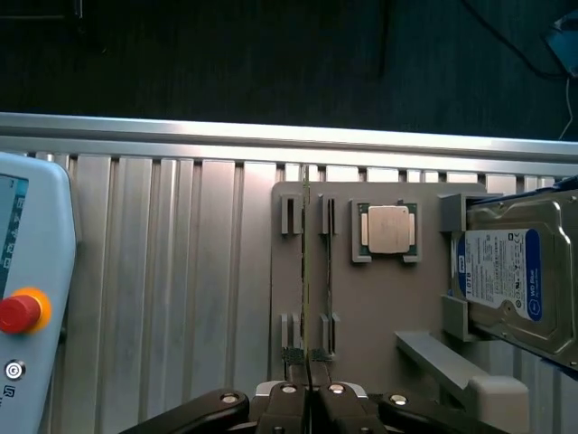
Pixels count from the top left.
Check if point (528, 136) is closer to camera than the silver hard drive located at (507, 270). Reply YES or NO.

NO.

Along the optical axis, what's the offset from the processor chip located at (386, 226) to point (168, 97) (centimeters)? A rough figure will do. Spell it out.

Eighty-six centimetres.

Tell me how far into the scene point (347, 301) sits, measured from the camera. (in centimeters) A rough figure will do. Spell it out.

Thirty-three centimetres.

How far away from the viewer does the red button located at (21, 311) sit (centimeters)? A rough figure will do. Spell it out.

Twenty-seven centimetres.

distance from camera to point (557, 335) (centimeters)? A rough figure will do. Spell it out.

Twenty-one centimetres.

